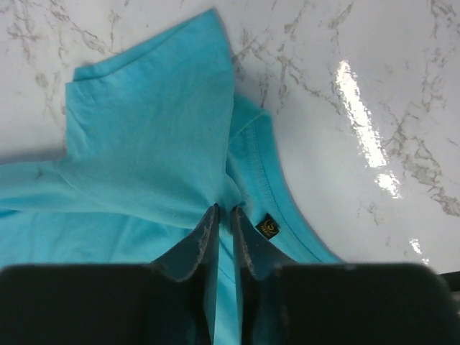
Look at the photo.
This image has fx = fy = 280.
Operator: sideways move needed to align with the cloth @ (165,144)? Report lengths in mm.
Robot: Measured left/right from the fingertips, the cloth @ (165,144) sits 45 millimeters left.
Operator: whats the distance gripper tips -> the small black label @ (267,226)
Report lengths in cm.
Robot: From the fingertips, the distance to the small black label @ (267,226) comes to 9.2 centimeters.
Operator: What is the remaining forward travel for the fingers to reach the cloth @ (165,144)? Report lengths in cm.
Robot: The remaining forward travel before the fingers are even with the cloth @ (165,144) is 7.2 centimeters.
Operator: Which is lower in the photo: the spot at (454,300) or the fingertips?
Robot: In the photo, the spot at (454,300) appears lower than the fingertips.
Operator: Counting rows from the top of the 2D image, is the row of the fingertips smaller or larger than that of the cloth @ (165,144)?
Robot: The row number is larger for the fingertips.
